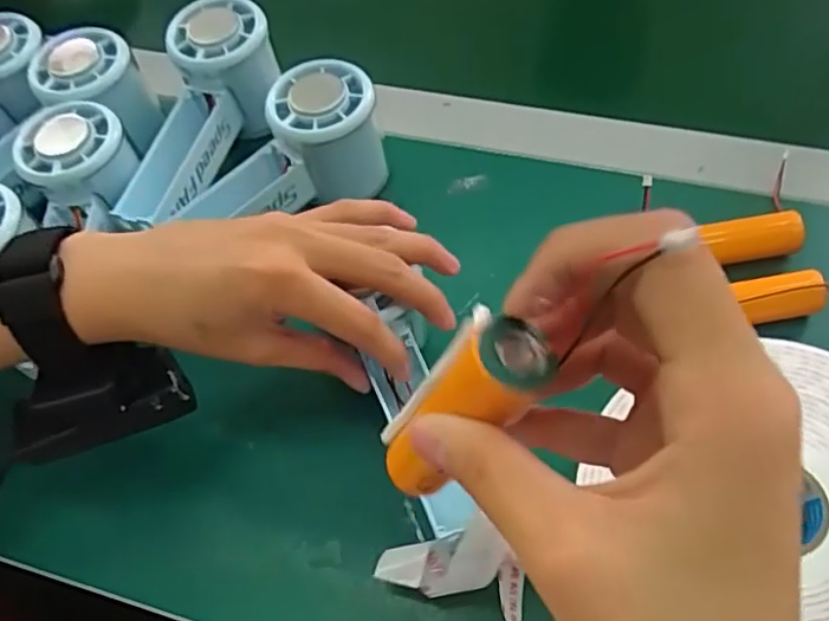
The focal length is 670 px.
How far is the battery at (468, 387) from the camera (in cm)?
17.8
